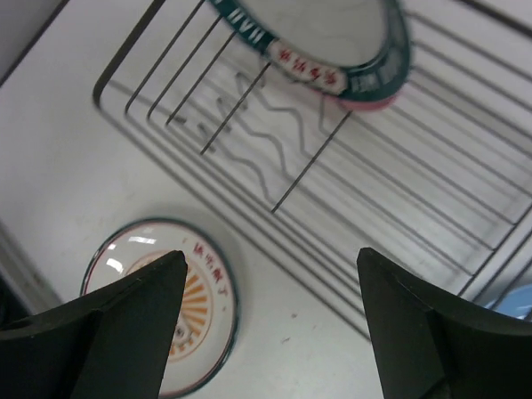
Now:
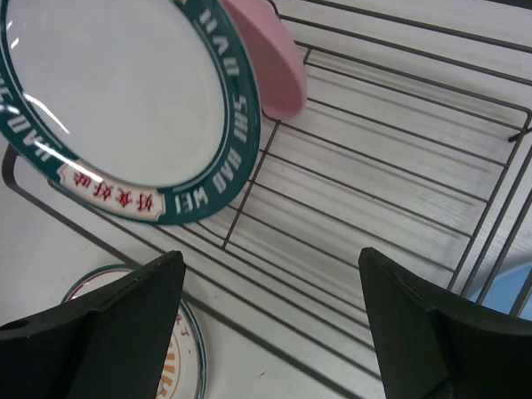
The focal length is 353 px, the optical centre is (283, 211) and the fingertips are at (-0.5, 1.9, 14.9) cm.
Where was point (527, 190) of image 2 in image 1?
out of view
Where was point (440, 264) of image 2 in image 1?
[461, 266]
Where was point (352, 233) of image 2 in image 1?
[389, 224]
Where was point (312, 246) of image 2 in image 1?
[352, 228]
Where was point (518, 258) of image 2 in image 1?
out of view
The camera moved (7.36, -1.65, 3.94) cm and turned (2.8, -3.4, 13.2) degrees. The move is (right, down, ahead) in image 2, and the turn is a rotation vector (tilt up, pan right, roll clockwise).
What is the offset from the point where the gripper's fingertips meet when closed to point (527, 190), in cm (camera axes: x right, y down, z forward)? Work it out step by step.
Same point in image 1: out of view, so can't triangulate
Depth ≈ 27.8 cm
Right of the camera ≈ 19.4 cm
Down from the camera ≈ -1.7 cm
Offset = (right, down, depth) - fingertips = (19.4, -1.7, 27.8) - (-0.5, 1.9, 14.9) = (19.9, -3.6, 12.9) cm
Between the fingers? no
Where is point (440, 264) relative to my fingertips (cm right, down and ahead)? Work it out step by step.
Same point in image 1: (461, 266)
Lens distortion: small
Without the rotation = (461, 266) rotated by (-2.8, 3.4, -13.2) degrees = (499, 239)
Shift in x = 499 - 440 = 59 px
Pixels from centre = 499 - 283 = 216 px
Depth = (focal length · move right - pixels from centre · move ahead) / shift = (353 · 7.36 - 216 · 3.94) / 59 = (2598.08 - 851.04) / 59 = 1747.04 / 59 = 29.6 cm
Right of the camera = (x - centre x) · depth / focal length = (440 - 283) · 29.6 / 353 = 13.2 cm
Down from the camera = (y - centre y) · depth / focal length = (264 - 211) · 29.6 / 353 = 4.4 cm
Offset = (right, down, depth) - fingertips = (13.2, 4.4, 29.6) - (-0.5, 1.9, 14.9) = (13.7, 2.5, 14.7) cm
Between the fingers? no
